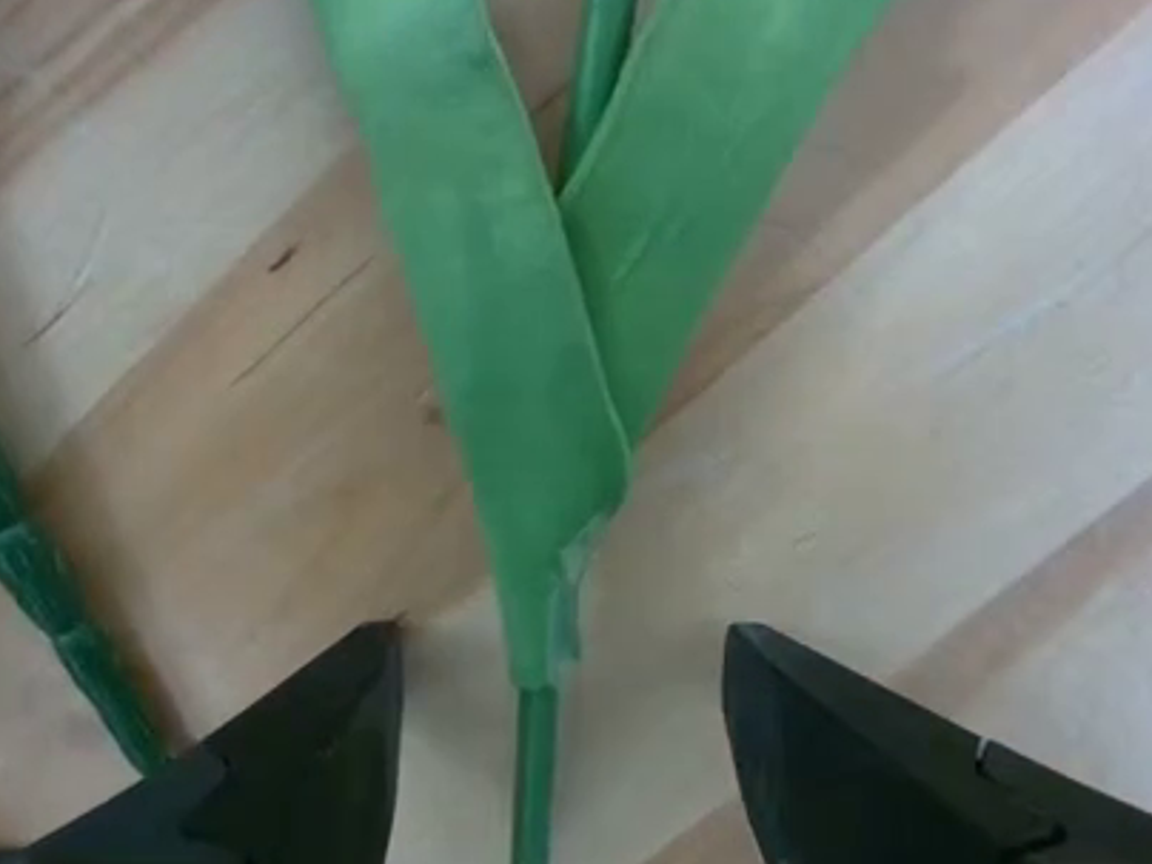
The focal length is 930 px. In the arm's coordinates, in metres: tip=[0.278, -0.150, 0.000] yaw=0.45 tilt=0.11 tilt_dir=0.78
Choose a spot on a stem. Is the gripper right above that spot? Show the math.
Stem: pixel (540, 702)
Going straight down, the gripper lands at: (548, 618)
Error right in the picture ~ -0.001 m
Error up in the picture ~ -0.015 m
Picture right, in the arm's axes = (cos(yaw), sin(yaw)) = (cos(0.45), sin(0.45)) = (0.900, 0.435)
Picture up, in the arm's axes = (-sin(yaw), cos(yaw)) = (-0.435, 0.900)
Move = error right * picture right + error up * picture up = -0.001 * (0.900, 0.435) + (-0.015) * (-0.435, 0.900) = (0.006, -0.014) m
Goal = tip + move = (0.278, -0.150) + (0.006, -0.014) = (0.284, -0.164) m
Distance to move = sqrt(0.006**2 + (-0.014)**2) = 0.015 m
Lined up (within 0.02 m)? 0.015 < 0.02, so yes
